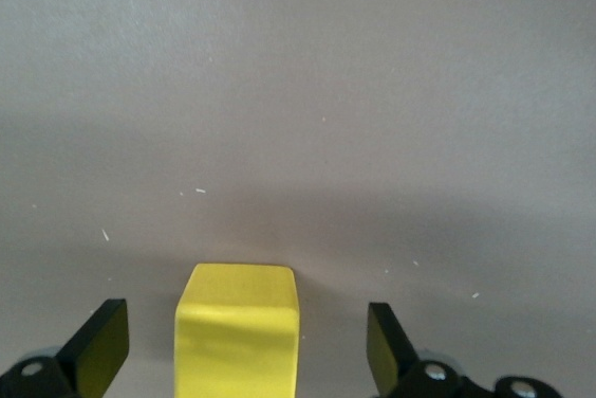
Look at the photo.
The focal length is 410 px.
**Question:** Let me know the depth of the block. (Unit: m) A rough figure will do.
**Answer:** 0.16 metres

